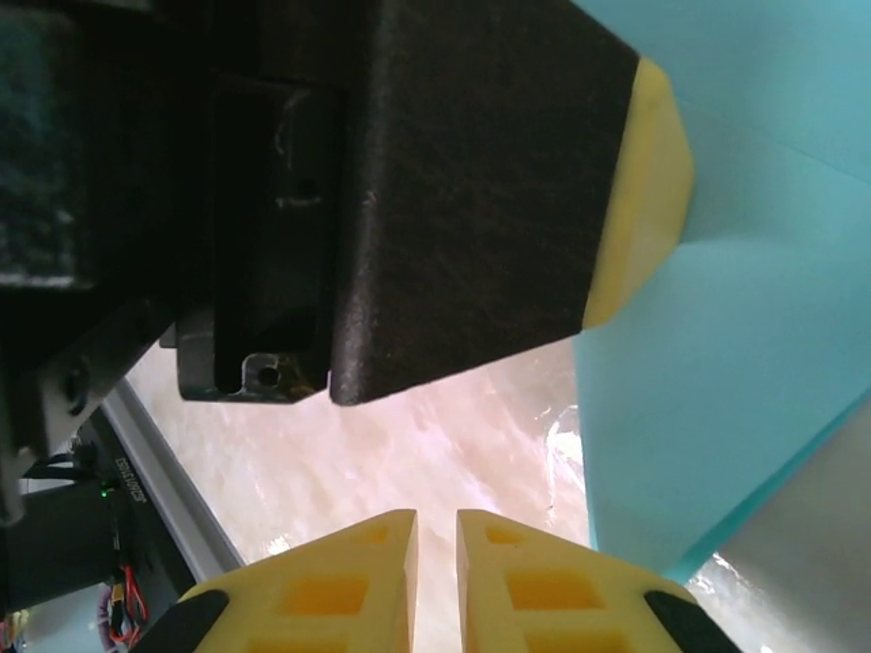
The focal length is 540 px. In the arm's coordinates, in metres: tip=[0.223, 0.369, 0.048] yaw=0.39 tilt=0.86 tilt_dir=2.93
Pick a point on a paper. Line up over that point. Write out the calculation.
Paper: pixel (708, 408)
Going straight down, the gripper lands at: (562, 484)
Error right in the picture ≈ 0.031 m
Error up in the picture ≈ 0.021 m
Picture right, in the arm's axes = (cos(yaw), sin(yaw)) = (cos(0.39), sin(0.39)) = (0.925, 0.380)
Picture up, in the arm's axes = (-sin(yaw), cos(yaw)) = (-0.380, 0.925)
Move = error right × picture right + error up × picture up = 0.031 × (0.925, 0.380) + 0.021 × (-0.380, 0.925) = (0.021, 0.031) m
New position = tip + move = (0.223, 0.369) + (0.021, 0.031) = (0.244, 0.400) m
Length of the move = √(0.021² + 0.031²) = 0.037 m
Lined up already (within 0.02 m)? 0.037 ≥ 0.02, so no
